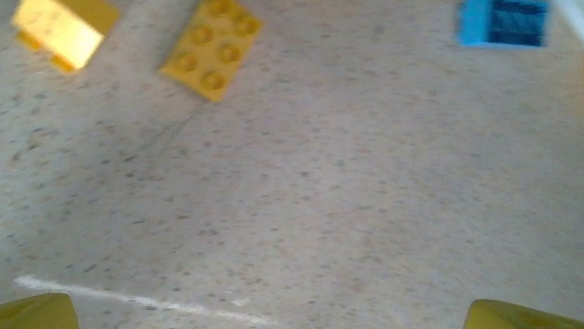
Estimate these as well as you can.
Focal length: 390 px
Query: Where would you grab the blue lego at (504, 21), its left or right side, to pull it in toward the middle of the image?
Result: left
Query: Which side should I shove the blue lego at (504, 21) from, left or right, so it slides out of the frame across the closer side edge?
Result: left
